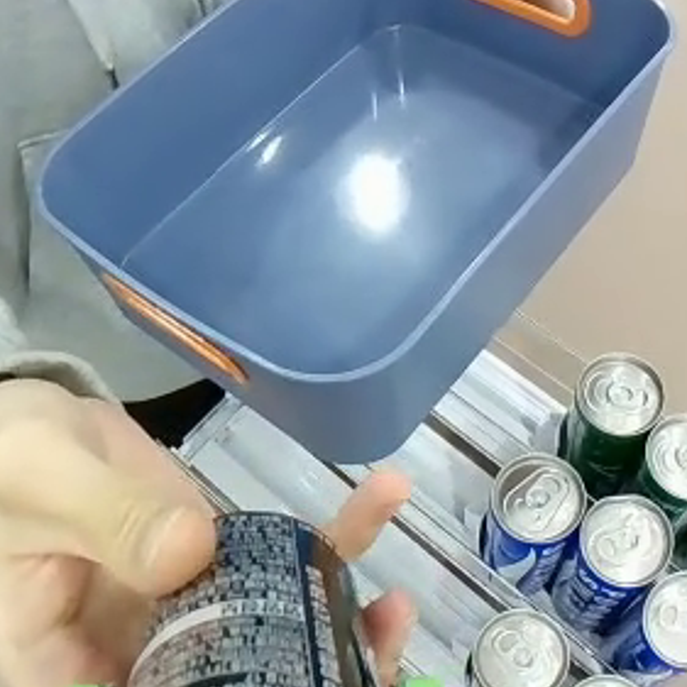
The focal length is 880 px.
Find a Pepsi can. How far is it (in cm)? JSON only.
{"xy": [539, 495], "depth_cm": 45.9}
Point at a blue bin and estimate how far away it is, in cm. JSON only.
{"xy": [343, 177], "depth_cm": 46.1}
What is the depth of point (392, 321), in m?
0.420
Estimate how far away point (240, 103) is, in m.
0.454
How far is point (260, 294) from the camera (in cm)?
43.9
